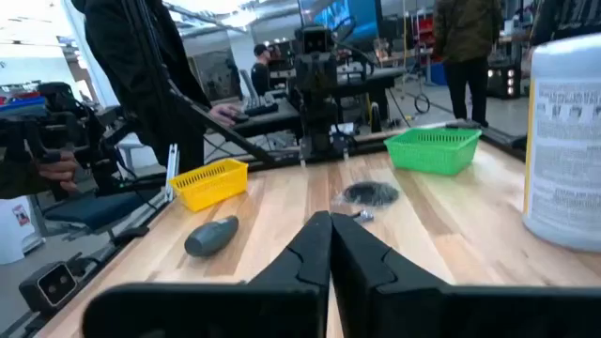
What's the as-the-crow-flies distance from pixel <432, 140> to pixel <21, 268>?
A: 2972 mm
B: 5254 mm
A: 2972 mm

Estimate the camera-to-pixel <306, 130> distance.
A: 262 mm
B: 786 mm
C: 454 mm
B: 786 mm

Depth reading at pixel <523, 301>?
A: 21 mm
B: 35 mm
B: 35 mm

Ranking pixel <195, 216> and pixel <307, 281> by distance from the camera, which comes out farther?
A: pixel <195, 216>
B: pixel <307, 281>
A: pixel <195, 216>

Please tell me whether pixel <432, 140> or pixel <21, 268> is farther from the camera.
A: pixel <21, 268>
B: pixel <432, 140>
A: pixel <21, 268>

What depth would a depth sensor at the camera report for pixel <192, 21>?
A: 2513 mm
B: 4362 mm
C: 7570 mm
B: 4362 mm

